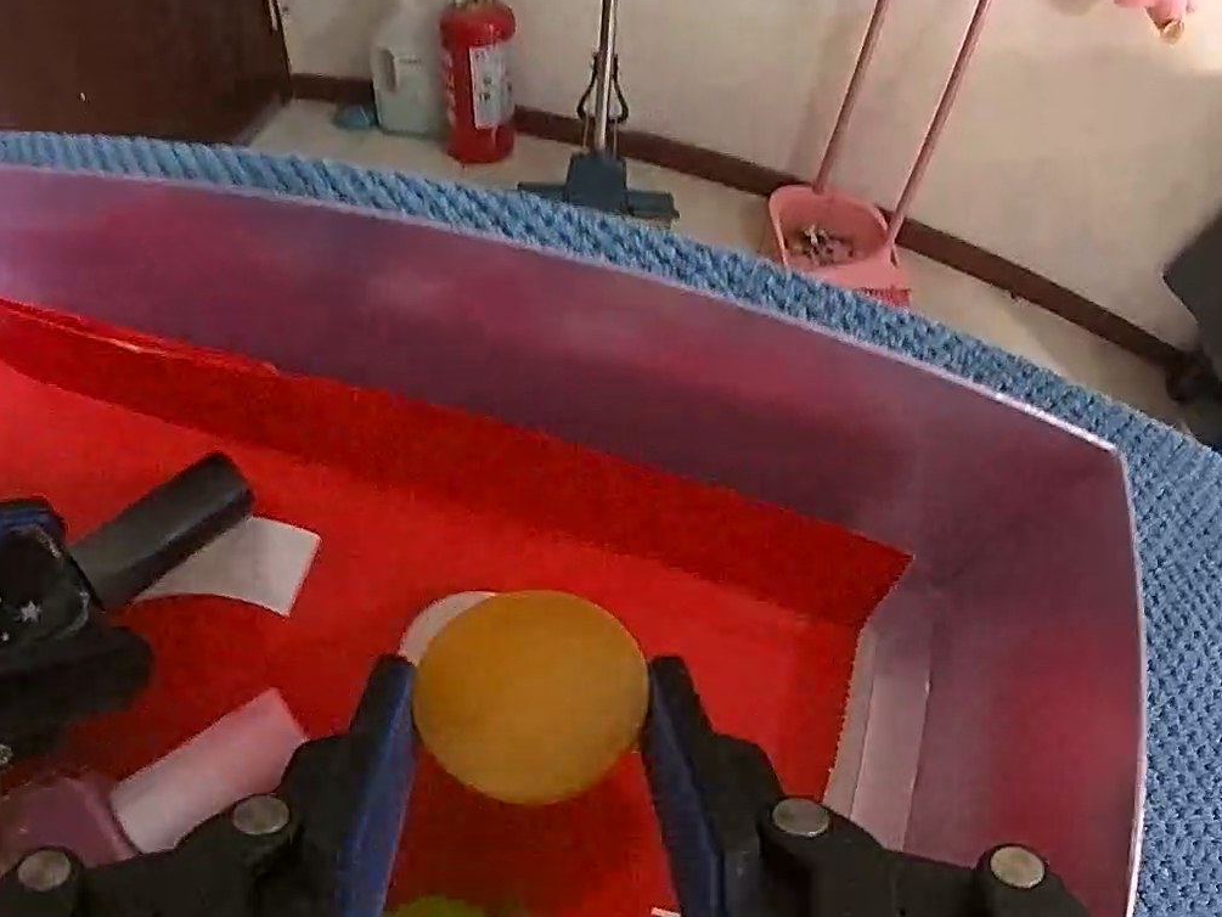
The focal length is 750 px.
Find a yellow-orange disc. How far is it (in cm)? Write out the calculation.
Location: (534, 685)
Opposite edges: (451, 773), (609, 615)
Apparent size = √((609 - 451)² + (773 - 615)²) = 223 px
True size ≈ 3.6 cm
Distance from the camera = focal length · true size / apparent size = 750 · 3.6 / 223 = 12.1 cm
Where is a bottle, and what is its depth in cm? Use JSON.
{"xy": [405, 69], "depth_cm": 115.7}
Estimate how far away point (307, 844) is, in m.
0.075
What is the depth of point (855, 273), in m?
1.050
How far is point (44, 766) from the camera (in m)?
0.133
